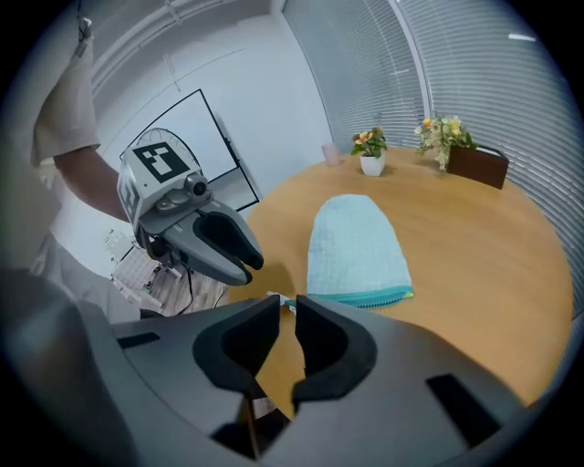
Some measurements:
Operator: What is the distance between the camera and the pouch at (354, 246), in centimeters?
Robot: 20.7 centimeters
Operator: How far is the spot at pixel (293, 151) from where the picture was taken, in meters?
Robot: 1.611 meters
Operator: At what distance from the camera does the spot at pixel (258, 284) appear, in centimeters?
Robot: 24.7 centimeters
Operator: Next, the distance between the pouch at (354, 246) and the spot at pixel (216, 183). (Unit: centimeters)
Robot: 184.6 centimeters
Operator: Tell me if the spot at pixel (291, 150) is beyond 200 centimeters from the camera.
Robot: no
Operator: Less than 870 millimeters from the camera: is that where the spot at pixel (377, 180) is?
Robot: yes
